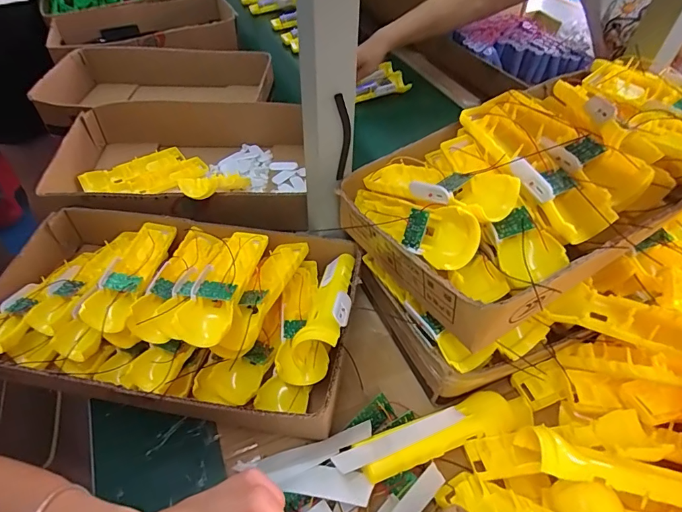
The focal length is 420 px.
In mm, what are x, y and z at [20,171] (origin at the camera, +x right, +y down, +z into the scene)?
(-830, -219, 1037)

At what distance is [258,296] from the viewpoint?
1.380 ft

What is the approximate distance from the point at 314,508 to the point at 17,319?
0.382m

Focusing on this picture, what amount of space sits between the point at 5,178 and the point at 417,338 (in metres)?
1.559

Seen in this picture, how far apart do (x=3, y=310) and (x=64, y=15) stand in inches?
31.35

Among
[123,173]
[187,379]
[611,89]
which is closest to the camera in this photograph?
[187,379]

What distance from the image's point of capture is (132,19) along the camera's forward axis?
39.13 inches

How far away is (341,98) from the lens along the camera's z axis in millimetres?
379

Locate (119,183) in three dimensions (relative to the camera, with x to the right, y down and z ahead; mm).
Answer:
(-347, -113, 635)

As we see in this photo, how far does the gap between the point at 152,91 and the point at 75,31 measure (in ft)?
0.979

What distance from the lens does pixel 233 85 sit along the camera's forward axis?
0.870 m

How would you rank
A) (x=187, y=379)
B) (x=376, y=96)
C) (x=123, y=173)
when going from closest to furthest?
(x=187, y=379), (x=123, y=173), (x=376, y=96)

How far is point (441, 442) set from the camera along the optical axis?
1.291 ft

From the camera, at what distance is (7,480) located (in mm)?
275

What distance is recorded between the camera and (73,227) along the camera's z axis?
550mm

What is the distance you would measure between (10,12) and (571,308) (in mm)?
1145

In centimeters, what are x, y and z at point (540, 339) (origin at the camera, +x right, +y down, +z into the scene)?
(19.5, 8.2, 42.3)

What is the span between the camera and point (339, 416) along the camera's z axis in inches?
17.86

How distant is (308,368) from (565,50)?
2.868ft

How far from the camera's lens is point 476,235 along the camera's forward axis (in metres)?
0.347

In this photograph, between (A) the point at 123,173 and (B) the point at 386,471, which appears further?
(A) the point at 123,173

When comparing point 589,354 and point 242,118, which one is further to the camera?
point 242,118

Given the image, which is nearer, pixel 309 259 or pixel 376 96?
pixel 309 259
